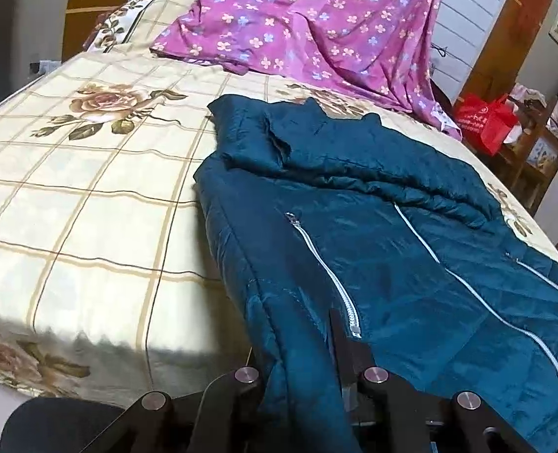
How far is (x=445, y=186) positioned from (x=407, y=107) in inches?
39.50

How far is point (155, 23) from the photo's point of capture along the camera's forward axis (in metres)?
0.836

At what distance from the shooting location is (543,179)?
47.14 inches

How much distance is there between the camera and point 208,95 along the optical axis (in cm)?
59.9

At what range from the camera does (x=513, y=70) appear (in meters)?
1.219

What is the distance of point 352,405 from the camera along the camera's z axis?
70mm

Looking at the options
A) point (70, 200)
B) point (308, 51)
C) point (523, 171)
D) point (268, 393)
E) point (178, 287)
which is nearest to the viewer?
point (268, 393)

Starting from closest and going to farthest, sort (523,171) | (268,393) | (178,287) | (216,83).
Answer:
(268,393) → (178,287) → (216,83) → (523,171)

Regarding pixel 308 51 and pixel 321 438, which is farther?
pixel 308 51

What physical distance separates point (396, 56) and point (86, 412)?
4.743 ft

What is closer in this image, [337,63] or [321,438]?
[321,438]

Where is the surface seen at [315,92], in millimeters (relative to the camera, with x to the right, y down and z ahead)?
(103, -406, 846)

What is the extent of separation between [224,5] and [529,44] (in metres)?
1.727

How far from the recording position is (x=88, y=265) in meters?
0.230

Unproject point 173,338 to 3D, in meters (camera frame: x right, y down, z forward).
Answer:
(-0.080, 0.082, 0.207)

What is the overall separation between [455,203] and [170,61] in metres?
0.825

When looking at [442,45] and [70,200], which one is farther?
[442,45]

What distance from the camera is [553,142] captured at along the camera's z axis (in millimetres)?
1062

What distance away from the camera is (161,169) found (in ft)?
1.179

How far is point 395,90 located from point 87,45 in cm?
123.7

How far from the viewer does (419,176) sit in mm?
347

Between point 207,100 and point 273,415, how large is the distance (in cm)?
60.5

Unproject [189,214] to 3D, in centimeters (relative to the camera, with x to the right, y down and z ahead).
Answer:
(-9.5, -1.3, 31.3)
